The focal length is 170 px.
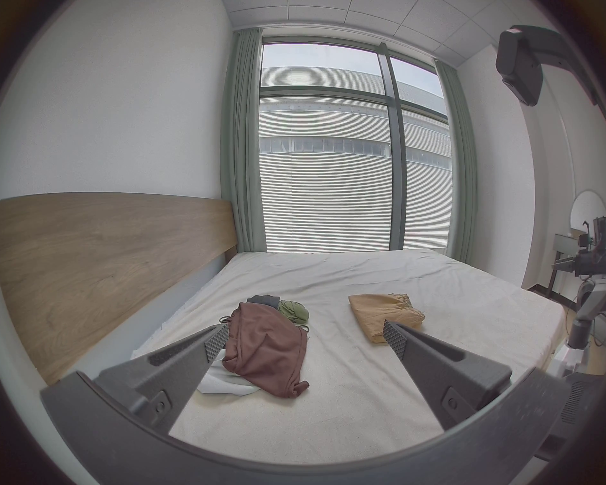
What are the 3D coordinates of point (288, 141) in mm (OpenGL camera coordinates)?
(-141, 976, -1452)

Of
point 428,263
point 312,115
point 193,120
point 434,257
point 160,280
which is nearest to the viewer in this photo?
point 160,280

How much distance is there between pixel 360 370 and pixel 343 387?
2.92 inches

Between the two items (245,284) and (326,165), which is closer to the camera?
(245,284)

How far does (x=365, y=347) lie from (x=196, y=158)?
4.351ft

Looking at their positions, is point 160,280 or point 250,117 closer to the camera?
point 160,280

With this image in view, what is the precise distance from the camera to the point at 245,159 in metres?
1.276

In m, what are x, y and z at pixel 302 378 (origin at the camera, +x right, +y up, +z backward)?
(-0.002, -0.339, -0.341)

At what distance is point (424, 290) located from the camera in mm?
729

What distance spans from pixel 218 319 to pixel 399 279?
94.6 cm

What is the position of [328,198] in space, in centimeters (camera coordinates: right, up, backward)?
(25.0, 42.2, -156.5)

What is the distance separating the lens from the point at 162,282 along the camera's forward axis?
1.732 ft

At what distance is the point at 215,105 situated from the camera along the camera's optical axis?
1.041 meters

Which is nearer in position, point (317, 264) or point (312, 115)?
point (317, 264)

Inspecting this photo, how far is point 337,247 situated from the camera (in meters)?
1.652

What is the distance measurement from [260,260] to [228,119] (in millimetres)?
1286

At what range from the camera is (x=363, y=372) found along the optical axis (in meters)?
0.347

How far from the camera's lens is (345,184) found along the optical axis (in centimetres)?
155.3

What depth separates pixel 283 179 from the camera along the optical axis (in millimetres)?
1510

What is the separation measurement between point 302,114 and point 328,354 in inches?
74.26

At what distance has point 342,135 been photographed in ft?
4.826

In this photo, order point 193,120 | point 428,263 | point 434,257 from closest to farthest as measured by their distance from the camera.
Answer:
point 193,120, point 428,263, point 434,257

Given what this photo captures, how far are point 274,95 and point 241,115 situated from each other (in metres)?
0.490
